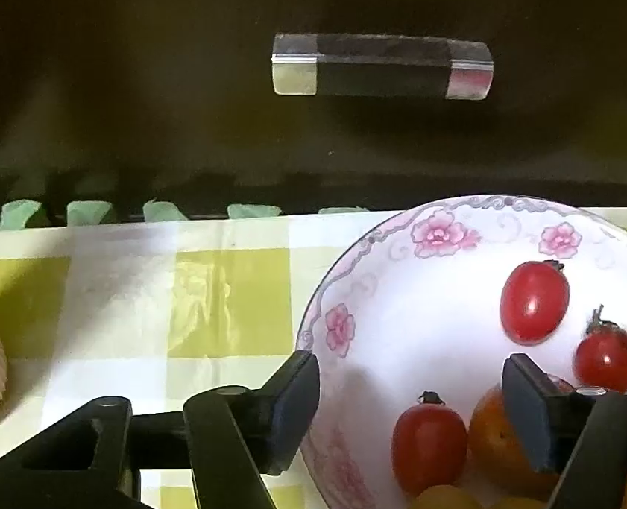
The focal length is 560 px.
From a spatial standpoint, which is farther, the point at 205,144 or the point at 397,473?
the point at 205,144

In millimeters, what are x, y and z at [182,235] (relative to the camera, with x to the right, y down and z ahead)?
(-66, -9, 274)

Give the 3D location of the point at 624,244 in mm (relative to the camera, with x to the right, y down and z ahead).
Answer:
(141, -4, 228)

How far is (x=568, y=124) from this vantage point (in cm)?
24.9

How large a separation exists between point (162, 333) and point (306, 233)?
0.277 ft

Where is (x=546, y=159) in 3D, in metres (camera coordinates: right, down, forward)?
(0.118, -0.049, 0.266)

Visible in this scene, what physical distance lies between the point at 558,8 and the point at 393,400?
0.177m

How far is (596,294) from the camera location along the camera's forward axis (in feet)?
0.763

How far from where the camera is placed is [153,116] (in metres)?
0.252

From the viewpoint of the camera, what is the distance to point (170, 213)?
283mm

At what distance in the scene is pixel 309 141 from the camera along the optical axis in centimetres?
26.2

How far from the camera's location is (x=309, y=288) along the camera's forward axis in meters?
0.253

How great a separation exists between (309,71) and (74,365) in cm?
16.1

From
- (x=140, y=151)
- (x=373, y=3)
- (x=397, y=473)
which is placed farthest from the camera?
(x=140, y=151)

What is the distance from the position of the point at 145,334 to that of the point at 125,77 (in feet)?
0.375

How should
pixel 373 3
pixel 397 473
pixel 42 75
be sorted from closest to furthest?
pixel 397 473
pixel 373 3
pixel 42 75

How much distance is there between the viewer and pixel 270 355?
23.3cm

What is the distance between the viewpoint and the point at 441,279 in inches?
9.49

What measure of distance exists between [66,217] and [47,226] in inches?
0.49

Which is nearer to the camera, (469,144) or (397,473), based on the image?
(397,473)

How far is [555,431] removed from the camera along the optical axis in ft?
0.327

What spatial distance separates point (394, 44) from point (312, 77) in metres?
0.036

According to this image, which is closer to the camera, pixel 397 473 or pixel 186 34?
pixel 397 473
